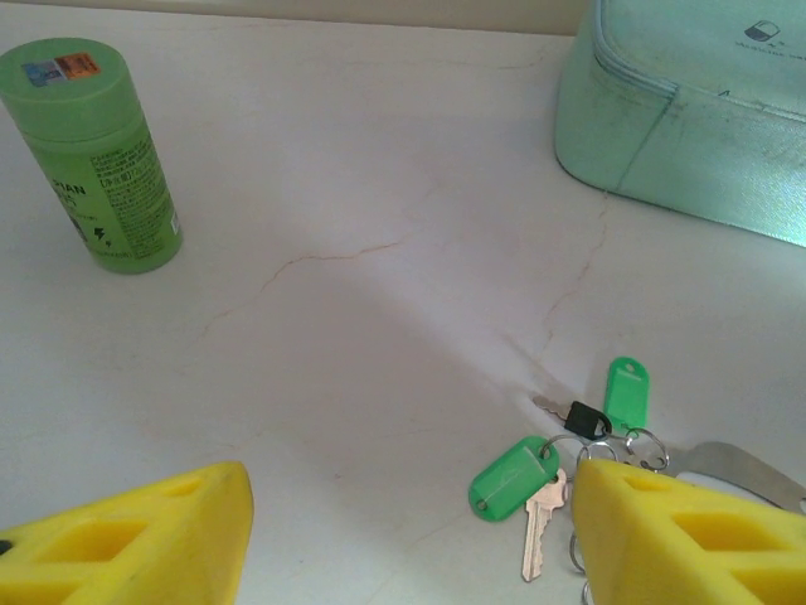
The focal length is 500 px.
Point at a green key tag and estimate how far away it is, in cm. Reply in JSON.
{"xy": [501, 488], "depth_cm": 22.3}
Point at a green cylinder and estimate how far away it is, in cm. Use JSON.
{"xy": [68, 95], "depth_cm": 19.4}
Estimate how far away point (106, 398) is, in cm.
23.2
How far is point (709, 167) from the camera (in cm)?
32.8
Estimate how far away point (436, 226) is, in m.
0.325
